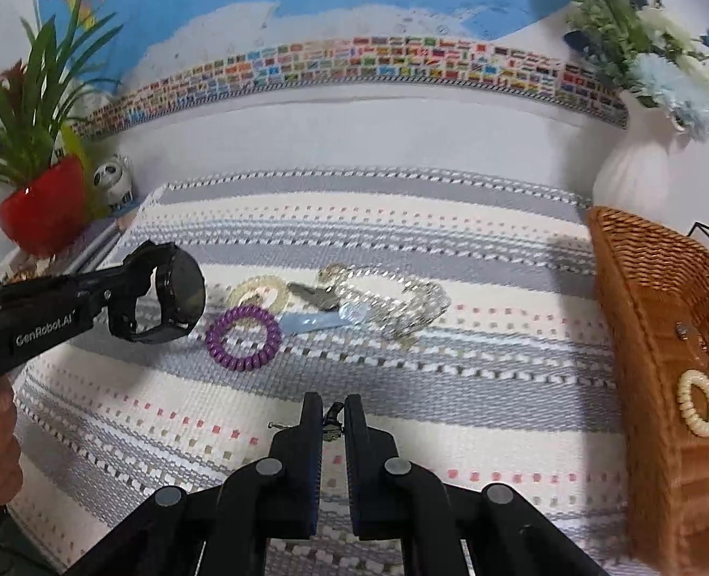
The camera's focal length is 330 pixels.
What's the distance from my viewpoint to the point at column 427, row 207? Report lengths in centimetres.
34.0
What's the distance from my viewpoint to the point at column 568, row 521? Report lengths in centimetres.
11.8
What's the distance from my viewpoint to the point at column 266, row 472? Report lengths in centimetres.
7.0
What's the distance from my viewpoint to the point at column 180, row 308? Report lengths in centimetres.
16.4
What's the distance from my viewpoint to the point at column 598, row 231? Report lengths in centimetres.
19.9
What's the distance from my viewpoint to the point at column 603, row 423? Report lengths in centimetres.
15.7
